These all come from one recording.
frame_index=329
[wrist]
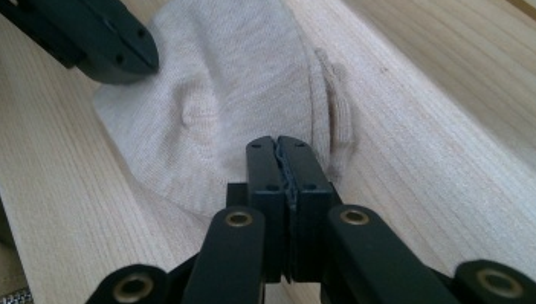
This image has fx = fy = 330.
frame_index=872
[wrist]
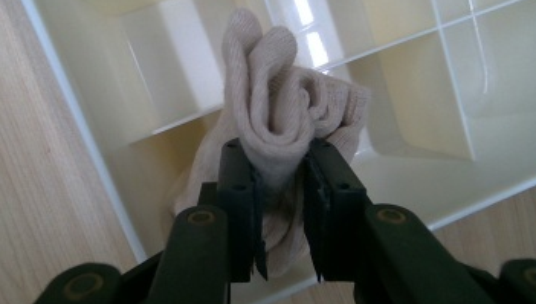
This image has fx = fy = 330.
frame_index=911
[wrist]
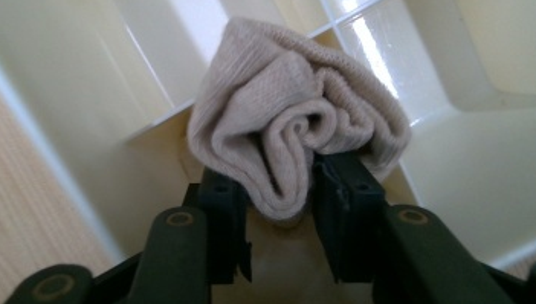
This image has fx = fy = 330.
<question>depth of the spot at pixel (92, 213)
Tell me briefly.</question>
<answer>6.1cm or so.</answer>
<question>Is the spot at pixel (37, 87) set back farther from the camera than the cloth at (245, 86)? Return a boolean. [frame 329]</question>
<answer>true</answer>
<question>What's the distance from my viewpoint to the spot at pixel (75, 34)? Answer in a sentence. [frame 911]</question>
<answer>I'd estimate 9.1cm.</answer>
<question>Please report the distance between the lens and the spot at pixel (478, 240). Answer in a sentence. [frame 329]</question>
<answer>The depth is 10.9cm.</answer>
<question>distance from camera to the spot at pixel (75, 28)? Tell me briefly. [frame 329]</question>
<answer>Estimated at 9.1cm.</answer>
